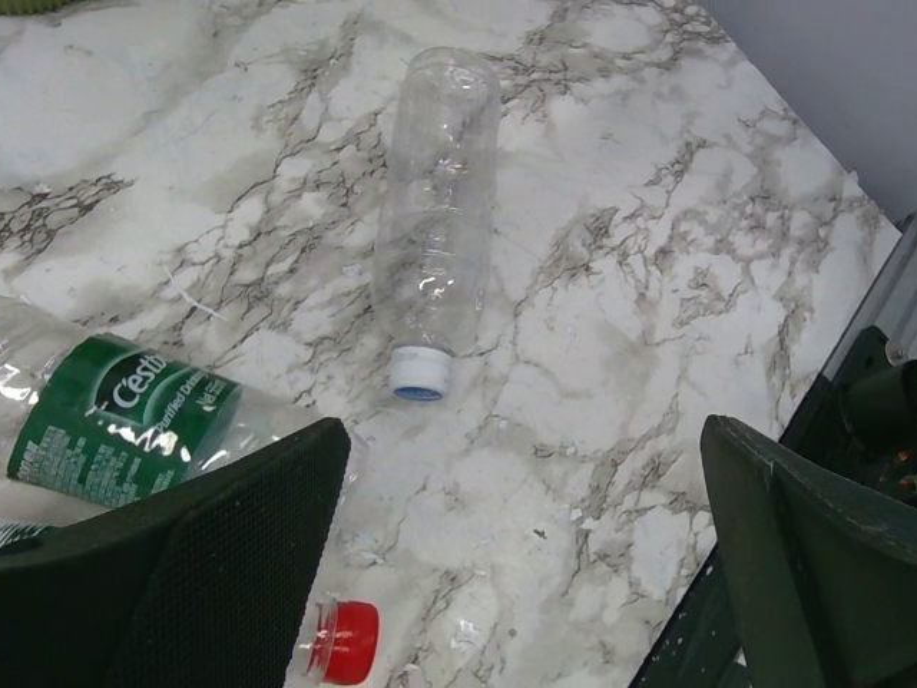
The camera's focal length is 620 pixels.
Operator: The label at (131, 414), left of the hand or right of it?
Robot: Left!
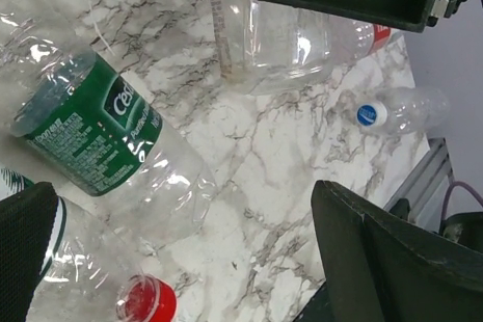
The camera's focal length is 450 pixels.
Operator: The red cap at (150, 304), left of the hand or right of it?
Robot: Left!
